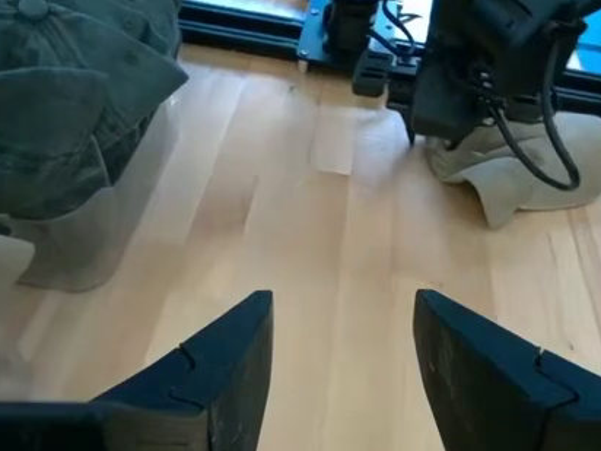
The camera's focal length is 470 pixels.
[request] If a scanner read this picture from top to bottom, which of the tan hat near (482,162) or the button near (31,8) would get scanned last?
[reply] the tan hat
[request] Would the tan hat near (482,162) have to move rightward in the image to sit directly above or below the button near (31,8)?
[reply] no
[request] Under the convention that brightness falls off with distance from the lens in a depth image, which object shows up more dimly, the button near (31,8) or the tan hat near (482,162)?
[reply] the tan hat
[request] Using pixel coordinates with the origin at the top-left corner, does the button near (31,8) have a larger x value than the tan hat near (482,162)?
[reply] no
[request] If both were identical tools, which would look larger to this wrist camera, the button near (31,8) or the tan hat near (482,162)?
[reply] the button
